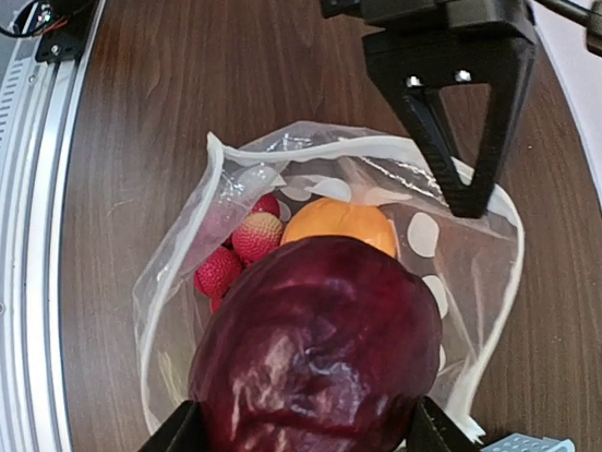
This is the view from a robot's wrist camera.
Work out how far the surface at [565, 141] is from the camera's viewpoint. Answer in cm.
Answer: 44.7 cm
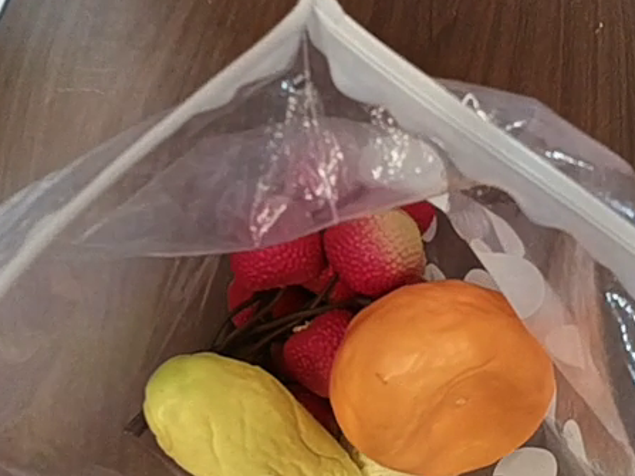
Work out how far the surface at [66, 473] is from the camera's viewpoint. Answer in cm.
Answer: 23.0 cm
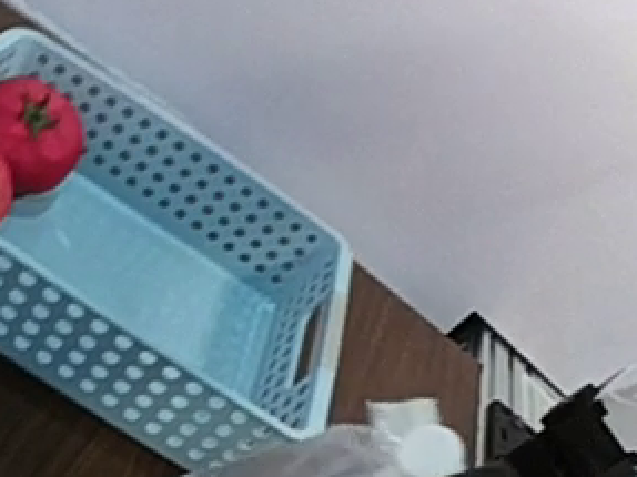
Work out how far the surface at [291, 21] is from the camera's viewpoint. Answer in cm.
Answer: 69.9 cm
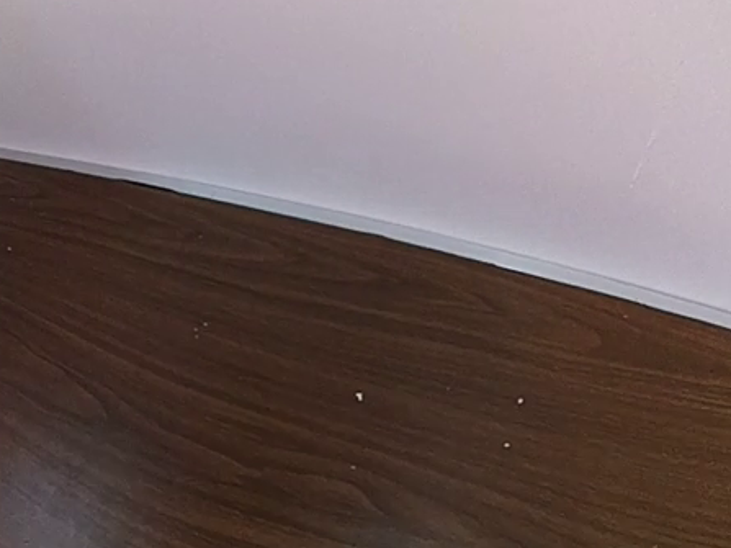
Work out how far the surface at [468, 167] is from the camera's viewpoint. Answer in cm.
Answer: 44.9 cm
